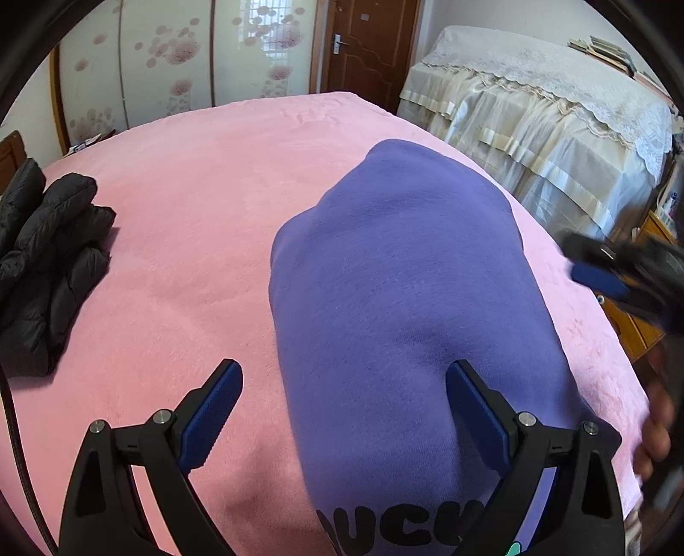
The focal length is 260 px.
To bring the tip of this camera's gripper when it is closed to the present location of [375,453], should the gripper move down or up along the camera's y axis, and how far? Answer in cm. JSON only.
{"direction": "down", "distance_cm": 3.6}

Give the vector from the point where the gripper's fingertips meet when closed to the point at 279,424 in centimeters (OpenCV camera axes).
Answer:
(-4.4, 6.4, 3.9)

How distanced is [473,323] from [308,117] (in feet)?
2.758

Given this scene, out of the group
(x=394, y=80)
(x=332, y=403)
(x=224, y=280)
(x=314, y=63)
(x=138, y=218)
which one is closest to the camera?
(x=332, y=403)

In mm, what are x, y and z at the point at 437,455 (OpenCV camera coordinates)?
(40, 68, 86)

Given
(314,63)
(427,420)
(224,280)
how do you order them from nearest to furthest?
(427,420)
(224,280)
(314,63)

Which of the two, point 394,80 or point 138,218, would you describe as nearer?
point 138,218

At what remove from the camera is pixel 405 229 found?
0.459 ft

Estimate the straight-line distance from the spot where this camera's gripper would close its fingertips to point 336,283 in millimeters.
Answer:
38

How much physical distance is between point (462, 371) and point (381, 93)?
9.884ft

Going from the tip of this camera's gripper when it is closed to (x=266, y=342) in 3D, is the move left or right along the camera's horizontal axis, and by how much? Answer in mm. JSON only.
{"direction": "left", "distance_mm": 62}

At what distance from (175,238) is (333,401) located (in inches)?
12.24

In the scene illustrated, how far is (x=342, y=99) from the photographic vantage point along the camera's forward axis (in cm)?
92.7

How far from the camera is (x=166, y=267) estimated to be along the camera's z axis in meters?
0.267

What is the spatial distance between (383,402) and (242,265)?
0.721ft

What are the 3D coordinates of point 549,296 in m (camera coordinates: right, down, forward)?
(0.291, 0.010, 0.281)

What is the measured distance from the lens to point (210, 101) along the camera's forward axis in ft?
4.480

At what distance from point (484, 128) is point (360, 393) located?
1.269 metres

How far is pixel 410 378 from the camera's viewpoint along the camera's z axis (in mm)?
107

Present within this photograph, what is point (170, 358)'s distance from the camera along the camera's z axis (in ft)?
0.628

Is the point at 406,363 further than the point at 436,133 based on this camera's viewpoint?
No

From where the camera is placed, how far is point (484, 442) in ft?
0.227

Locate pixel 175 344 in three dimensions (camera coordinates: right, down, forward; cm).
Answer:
(-15.0, 5.1, 20.1)

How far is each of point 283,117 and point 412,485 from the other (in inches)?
37.00

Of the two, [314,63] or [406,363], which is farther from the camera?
[314,63]

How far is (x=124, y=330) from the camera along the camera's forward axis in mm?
203

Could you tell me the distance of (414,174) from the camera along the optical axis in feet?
0.510
